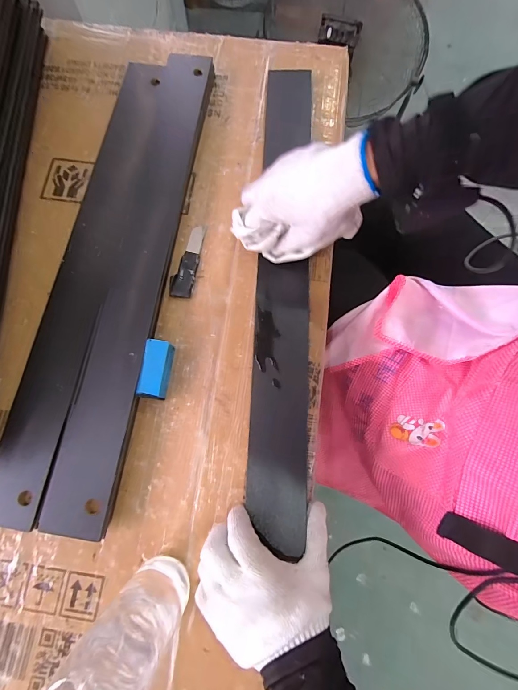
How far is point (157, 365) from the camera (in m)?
0.330
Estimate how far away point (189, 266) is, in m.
0.386
